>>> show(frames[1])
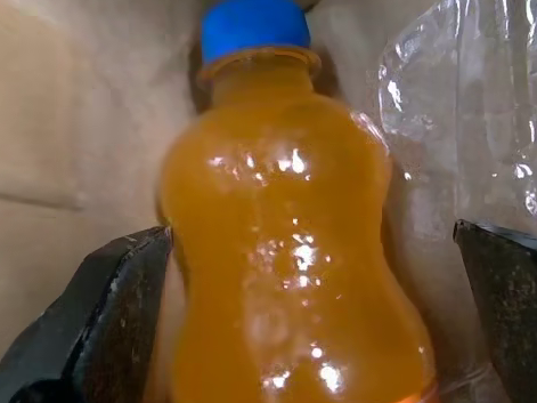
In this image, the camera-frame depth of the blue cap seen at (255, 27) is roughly 102 millimeters.
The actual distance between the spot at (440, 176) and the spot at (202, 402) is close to 76 millimeters.
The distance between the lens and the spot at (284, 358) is 81 millimeters.
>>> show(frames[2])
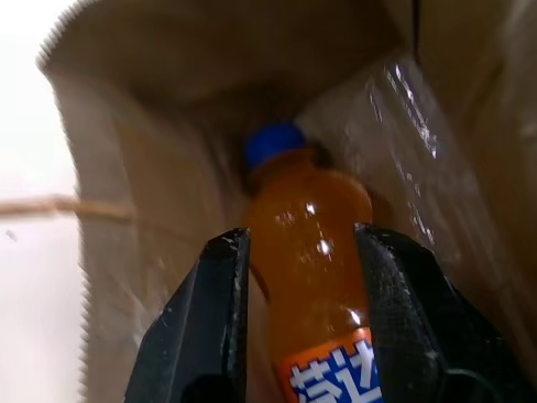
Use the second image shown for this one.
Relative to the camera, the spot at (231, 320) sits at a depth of 67 millimeters.
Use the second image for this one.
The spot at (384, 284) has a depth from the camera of 79 millimeters.
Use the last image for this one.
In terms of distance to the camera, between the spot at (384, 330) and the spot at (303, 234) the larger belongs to the spot at (303, 234).
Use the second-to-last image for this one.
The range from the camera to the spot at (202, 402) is 85 millimeters.
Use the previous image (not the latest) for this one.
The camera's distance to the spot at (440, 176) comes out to 112 millimeters.
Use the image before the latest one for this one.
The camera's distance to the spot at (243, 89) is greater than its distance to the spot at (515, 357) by 21 millimeters.
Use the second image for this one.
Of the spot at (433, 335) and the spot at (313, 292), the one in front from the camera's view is the spot at (433, 335).
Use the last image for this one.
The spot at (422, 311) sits 67 millimeters from the camera.
